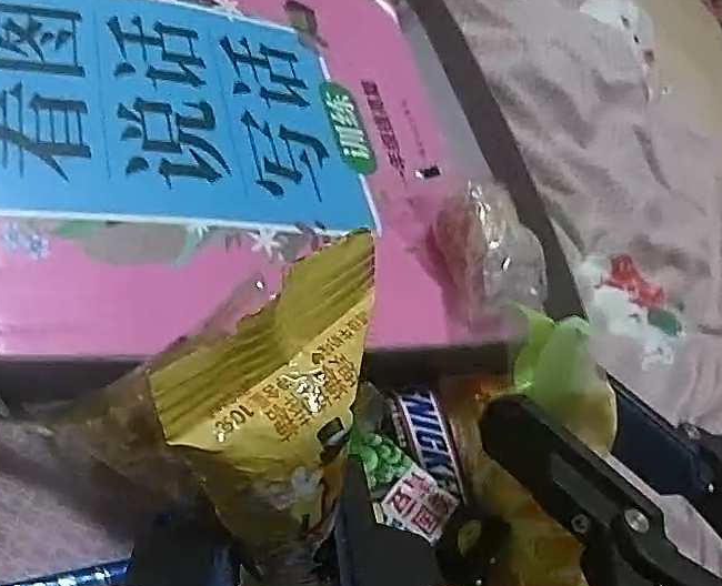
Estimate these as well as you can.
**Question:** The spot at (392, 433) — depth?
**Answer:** 21.8 cm

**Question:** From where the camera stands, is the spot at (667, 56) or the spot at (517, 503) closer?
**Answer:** the spot at (517, 503)

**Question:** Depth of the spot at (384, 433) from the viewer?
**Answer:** 21.6 cm

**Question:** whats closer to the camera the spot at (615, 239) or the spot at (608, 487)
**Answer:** the spot at (608, 487)

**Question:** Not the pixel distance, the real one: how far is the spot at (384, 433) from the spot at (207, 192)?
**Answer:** 10.2 cm

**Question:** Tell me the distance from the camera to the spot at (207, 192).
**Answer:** 23.3 cm

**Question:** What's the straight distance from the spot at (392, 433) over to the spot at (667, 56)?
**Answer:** 75.9 cm

